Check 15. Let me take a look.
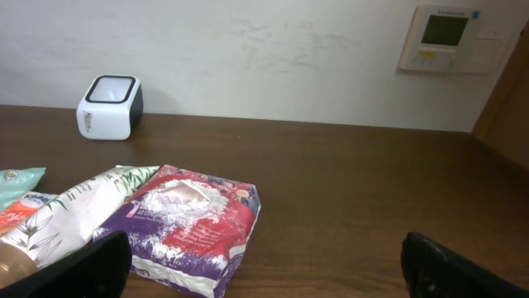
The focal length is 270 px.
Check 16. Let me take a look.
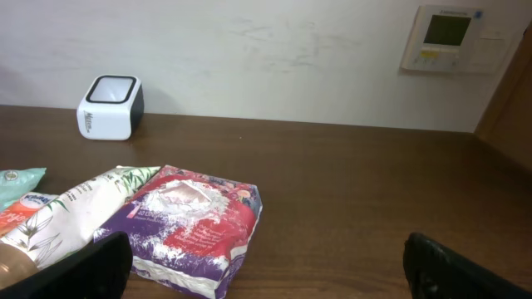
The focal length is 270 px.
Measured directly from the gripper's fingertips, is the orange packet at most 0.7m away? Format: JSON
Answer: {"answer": true}
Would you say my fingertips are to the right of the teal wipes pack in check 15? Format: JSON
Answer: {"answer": true}
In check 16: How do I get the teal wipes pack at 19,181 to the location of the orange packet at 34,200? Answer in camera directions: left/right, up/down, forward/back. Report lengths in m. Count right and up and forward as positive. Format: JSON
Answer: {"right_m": 0.034, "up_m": -0.020, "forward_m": -0.019}
